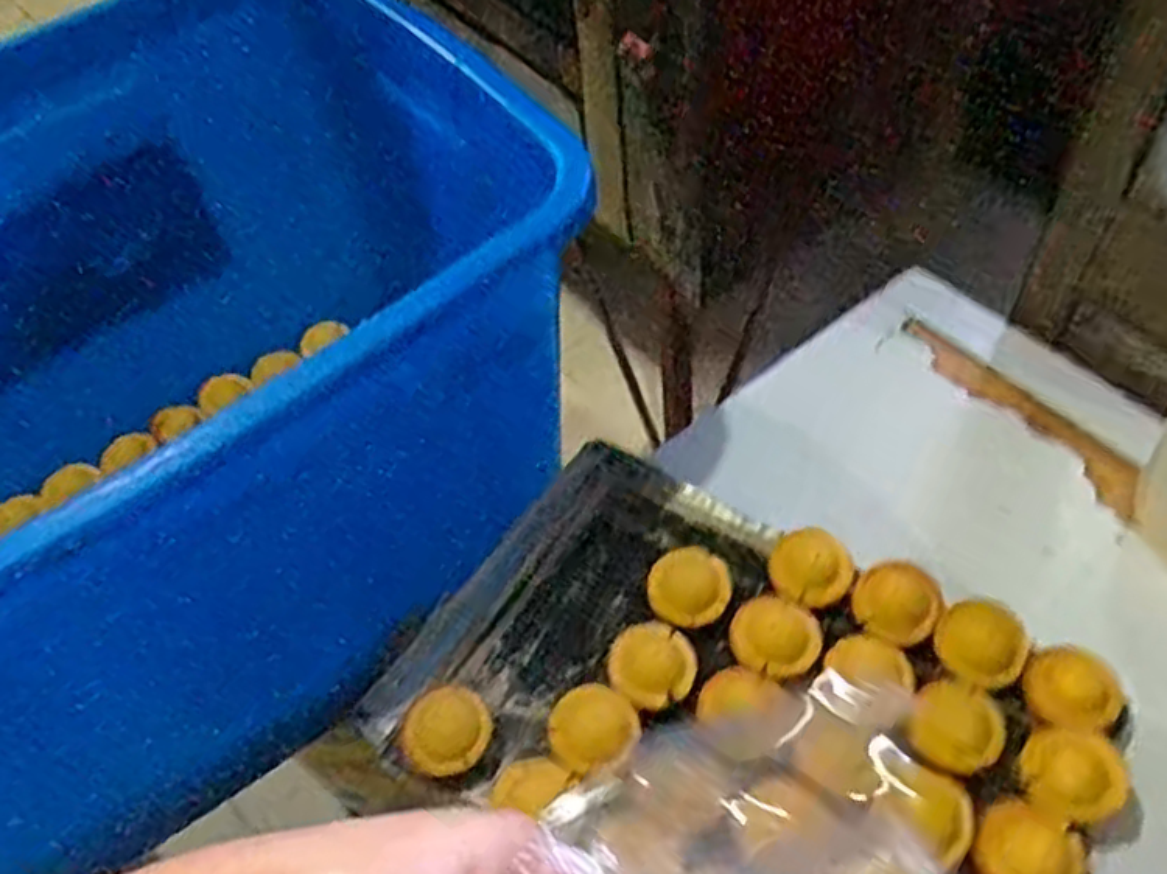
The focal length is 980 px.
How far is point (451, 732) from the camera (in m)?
0.688
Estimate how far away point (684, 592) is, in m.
0.782
